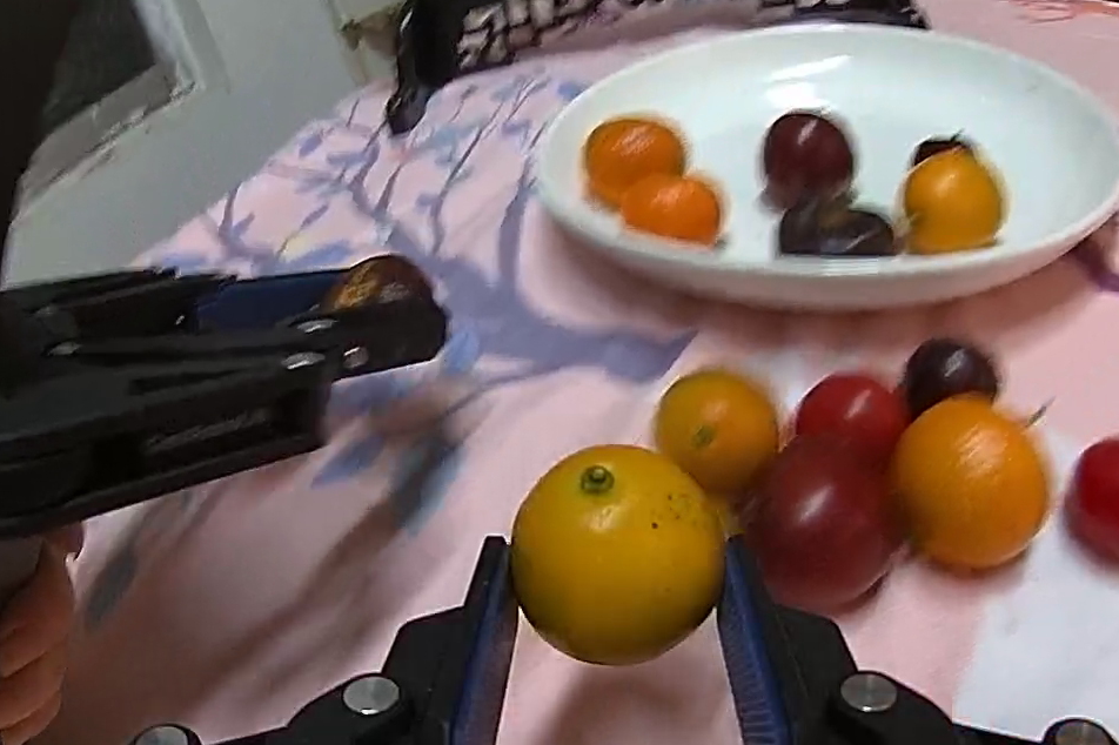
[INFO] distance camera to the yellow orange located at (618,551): 0.10m.
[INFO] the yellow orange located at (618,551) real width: 0.03m.
